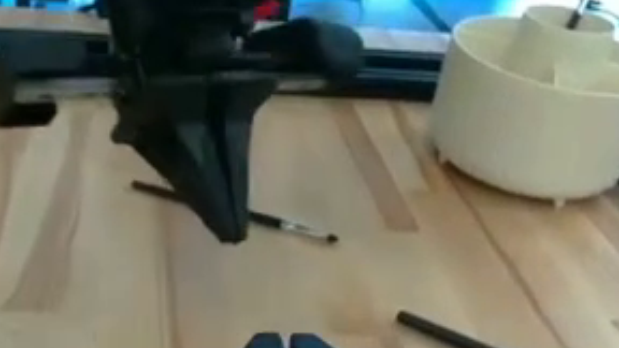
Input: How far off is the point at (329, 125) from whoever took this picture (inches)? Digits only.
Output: 23.0
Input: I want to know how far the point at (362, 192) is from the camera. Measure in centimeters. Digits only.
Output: 49.8
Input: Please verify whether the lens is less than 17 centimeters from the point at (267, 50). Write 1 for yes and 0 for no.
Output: 0
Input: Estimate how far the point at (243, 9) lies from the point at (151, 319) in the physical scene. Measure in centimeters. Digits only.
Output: 16.1
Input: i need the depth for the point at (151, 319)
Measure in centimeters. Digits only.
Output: 35.3
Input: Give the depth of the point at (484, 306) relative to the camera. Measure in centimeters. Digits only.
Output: 40.8
